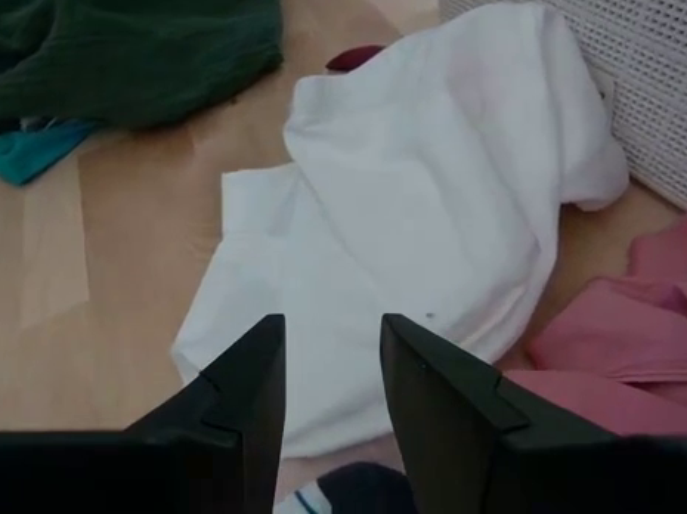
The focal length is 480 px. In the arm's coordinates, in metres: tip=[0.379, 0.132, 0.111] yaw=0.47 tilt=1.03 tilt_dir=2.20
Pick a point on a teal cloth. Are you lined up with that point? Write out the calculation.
Teal cloth: pixel (40, 145)
Where the gripper would land if lowered vertically: (378, 453)
Error right in the image ≈ -0.227 m
Error up in the image ≈ 0.229 m
Image right, in the arm's axes = (cos(yaw), sin(yaw)) = (cos(0.47), sin(0.47)) = (0.892, 0.453)
Image up, in the arm's axes = (-sin(yaw), cos(yaw)) = (-0.453, 0.892)
Move = error right * image right + error up * image up = -0.227 * (0.892, 0.453) + 0.229 * (-0.453, 0.892) = (-0.306, 0.101) m
Target = tip + move = (0.379, 0.132) + (-0.306, 0.101) = (0.073, 0.233) m
Distance to move = sqrt((-0.306)^2 + 0.101^2) = 0.322 m
Lined up (within 0.02 m)? 0.322 >= 0.02, so no
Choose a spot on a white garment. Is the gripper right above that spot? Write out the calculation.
White garment: pixel (404, 204)
Where the gripper would land if lowered vertically: (378, 453)
Error right in the image ≈ 0.025 m
Error up in the image ≈ 0.097 m
Image right, in the arm's axes = (cos(yaw), sin(yaw)) = (cos(0.47), sin(0.47)) = (0.892, 0.453)
Image up, in the arm's axes = (-sin(yaw), cos(yaw)) = (-0.453, 0.892)
Move = error right * image right + error up * image up = 0.025 * (0.892, 0.453) + 0.097 * (-0.453, 0.892) = (-0.022, 0.098) m
Target = tip + move = (0.379, 0.132) + (-0.022, 0.098) = (0.357, 0.230) m
Distance to move = sqrt((-0.022)^2 + 0.098^2) = 0.100 m
Lined up (within 0.02 m)? 0.100 >= 0.02, so no
